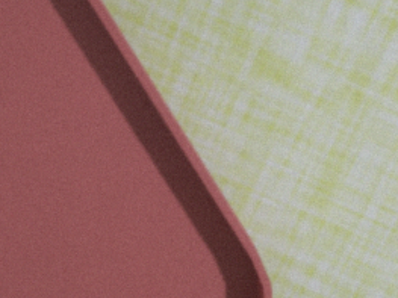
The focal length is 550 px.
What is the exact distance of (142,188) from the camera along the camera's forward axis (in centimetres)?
18.0

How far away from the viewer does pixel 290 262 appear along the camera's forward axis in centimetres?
18.4

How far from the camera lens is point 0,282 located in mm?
181

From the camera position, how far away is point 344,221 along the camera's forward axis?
18.3 centimetres

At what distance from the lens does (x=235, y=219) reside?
16.3cm

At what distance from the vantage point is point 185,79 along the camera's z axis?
0.595 feet

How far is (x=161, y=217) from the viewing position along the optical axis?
7.09 inches

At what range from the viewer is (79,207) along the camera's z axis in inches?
7.09

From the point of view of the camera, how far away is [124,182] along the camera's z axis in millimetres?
180
